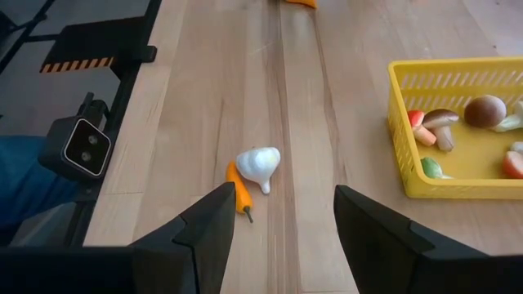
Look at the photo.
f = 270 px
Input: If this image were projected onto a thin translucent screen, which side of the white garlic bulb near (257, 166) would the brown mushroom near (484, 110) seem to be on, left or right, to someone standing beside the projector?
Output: right
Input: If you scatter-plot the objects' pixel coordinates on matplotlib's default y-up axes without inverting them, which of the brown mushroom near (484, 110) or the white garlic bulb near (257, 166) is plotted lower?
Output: the brown mushroom
